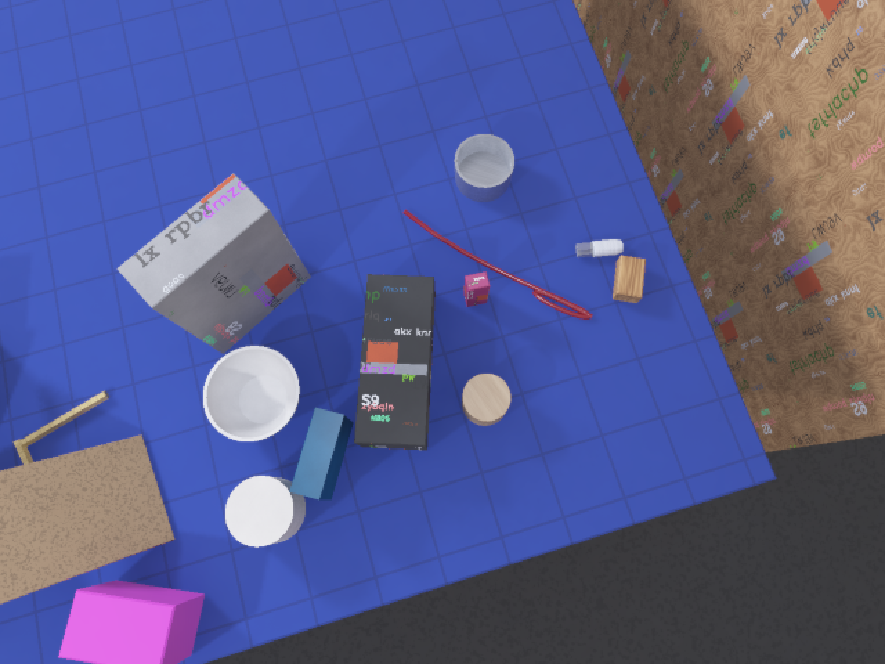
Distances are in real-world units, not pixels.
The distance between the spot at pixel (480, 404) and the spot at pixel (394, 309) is 10.9 cm.
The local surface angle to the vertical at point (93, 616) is 90°.
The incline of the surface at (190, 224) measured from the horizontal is 0°.
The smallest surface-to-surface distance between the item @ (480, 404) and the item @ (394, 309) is 2.8 cm.
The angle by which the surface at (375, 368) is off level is 0°.
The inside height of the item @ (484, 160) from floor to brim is 2.6 cm.
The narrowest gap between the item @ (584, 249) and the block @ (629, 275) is 0.6 cm.
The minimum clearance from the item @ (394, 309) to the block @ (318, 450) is 0.9 cm.
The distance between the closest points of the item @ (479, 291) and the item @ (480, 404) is 7.0 cm.
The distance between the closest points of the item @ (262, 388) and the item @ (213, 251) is 1.7 cm.
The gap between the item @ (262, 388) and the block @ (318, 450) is 1.9 cm.
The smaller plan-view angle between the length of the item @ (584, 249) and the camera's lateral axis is 6°.
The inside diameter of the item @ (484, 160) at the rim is 5.1 cm.
